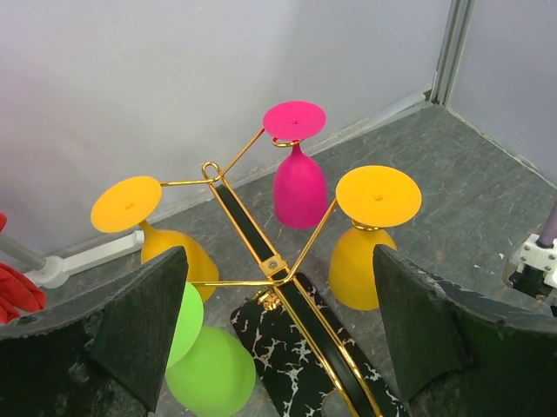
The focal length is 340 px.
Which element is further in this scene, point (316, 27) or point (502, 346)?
point (316, 27)

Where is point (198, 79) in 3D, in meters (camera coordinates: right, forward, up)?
(-0.138, 0.548, 0.209)

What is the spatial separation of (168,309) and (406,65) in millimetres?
767

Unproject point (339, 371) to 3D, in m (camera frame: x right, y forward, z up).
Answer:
(0.037, 0.226, -0.109)

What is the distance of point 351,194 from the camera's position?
0.309 metres

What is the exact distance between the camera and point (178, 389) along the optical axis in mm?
299

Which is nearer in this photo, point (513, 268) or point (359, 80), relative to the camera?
point (513, 268)

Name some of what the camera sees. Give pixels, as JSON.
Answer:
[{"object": "gold wine glass rack", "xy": [261, 248]}]

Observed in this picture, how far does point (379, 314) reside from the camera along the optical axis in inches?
20.35

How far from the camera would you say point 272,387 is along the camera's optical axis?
459 millimetres

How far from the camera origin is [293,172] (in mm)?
446

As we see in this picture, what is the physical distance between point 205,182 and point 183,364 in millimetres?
178

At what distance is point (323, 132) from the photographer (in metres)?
0.751

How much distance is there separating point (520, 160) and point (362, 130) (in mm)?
321

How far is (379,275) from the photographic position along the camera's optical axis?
13.6 centimetres

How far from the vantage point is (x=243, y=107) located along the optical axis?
618 mm

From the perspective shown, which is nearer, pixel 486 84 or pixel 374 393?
pixel 374 393

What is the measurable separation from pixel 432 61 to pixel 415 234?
0.431 m
